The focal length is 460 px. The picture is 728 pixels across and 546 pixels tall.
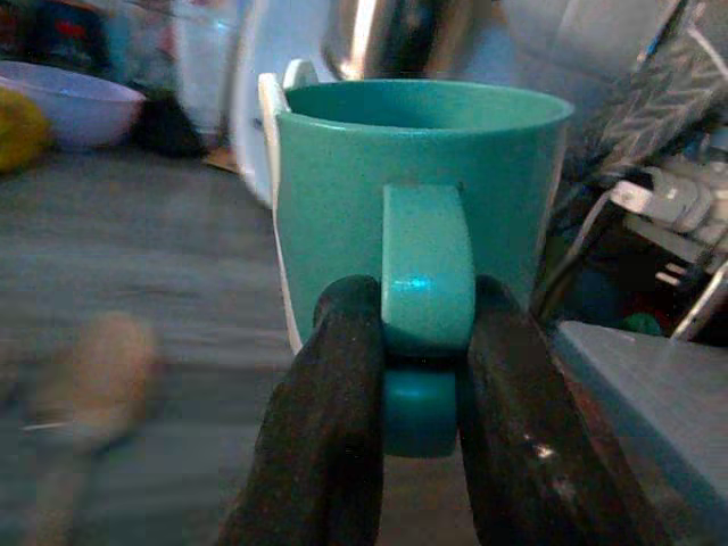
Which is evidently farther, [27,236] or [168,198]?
[168,198]

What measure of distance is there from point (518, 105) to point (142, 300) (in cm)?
22.0

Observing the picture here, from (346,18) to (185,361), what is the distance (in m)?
0.39

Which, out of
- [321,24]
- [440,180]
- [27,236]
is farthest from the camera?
[321,24]

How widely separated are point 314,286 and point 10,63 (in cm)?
53.8

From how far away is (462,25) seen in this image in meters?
0.43

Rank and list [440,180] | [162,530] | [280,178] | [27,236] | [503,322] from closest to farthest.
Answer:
1. [503,322]
2. [440,180]
3. [280,178]
4. [162,530]
5. [27,236]

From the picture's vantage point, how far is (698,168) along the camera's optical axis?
0.55m

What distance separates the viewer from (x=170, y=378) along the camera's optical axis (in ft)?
0.70

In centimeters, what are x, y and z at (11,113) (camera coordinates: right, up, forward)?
(-26.8, 11.8, 34.5)

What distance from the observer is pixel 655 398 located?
343 millimetres

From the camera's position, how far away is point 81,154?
1.491 ft

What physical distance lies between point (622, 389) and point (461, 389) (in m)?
0.33

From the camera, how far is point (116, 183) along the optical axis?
41.2 centimetres

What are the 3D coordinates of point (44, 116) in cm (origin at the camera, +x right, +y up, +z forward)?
(-28.3, 13.4, 40.1)

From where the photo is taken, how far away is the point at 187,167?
1.660 ft

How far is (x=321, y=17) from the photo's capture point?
18.72 inches

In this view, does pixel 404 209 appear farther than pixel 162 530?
No

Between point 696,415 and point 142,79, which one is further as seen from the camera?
point 142,79

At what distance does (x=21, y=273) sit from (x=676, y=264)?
61.6 centimetres

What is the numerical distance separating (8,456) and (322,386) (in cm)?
16.1

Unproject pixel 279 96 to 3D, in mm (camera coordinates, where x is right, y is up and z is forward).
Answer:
(-23, 46, 123)

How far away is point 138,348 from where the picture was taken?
0.22 metres
